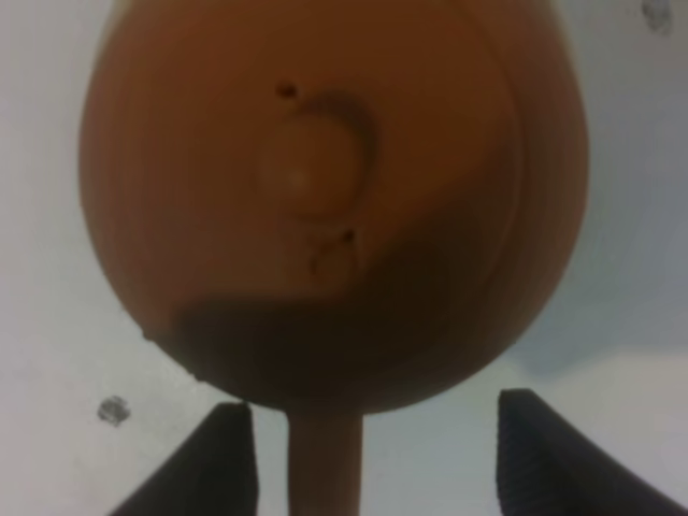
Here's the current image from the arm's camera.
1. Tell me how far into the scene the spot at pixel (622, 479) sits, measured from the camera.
3.3 inches
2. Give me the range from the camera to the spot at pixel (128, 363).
6.4 inches
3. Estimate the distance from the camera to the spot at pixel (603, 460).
3.5 inches
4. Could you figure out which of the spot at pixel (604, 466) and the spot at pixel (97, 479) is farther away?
The spot at pixel (97, 479)
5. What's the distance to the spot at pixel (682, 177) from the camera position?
6.1 inches
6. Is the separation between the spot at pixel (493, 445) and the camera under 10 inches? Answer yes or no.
Yes
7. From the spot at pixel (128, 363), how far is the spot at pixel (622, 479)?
4.7 inches
